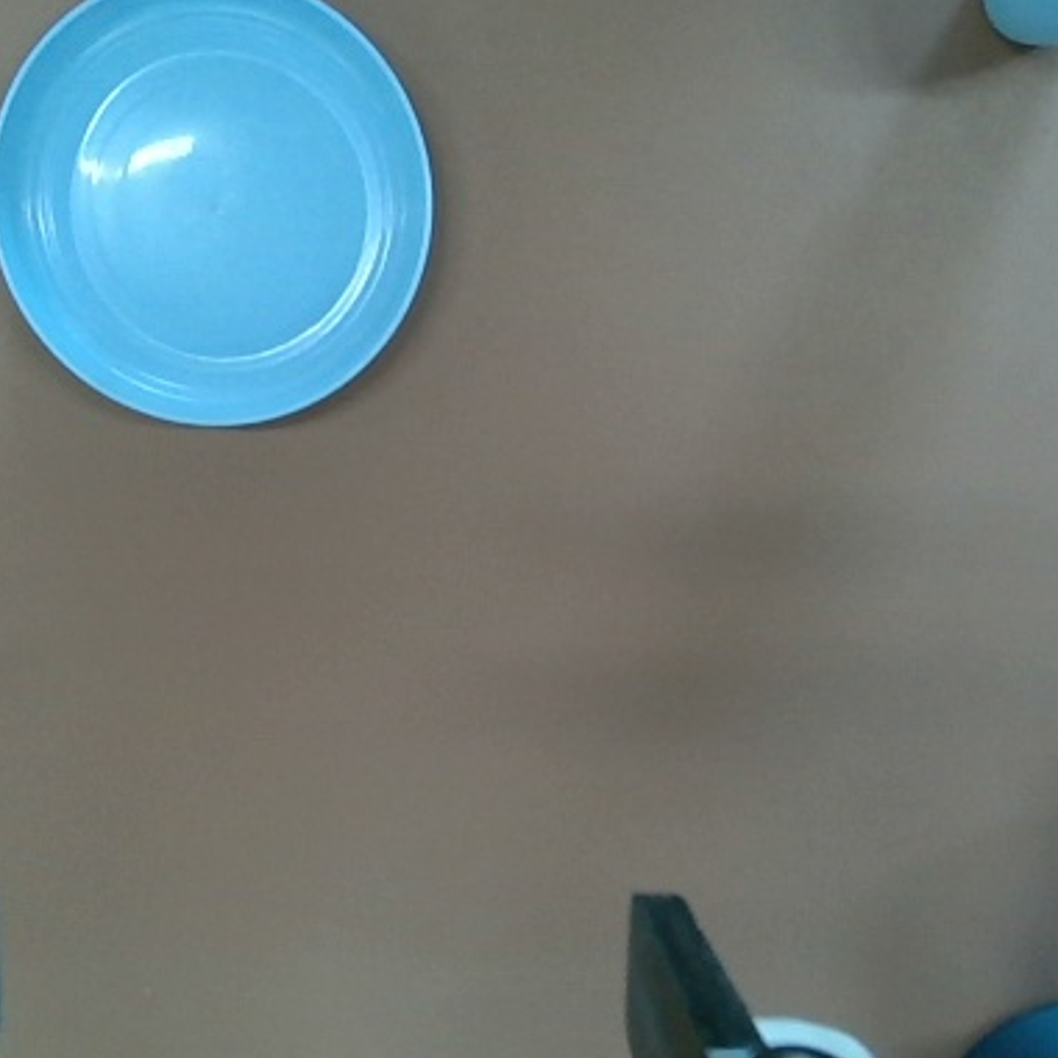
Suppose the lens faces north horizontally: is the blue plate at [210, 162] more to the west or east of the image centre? west
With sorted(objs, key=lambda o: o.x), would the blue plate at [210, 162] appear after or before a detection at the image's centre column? before
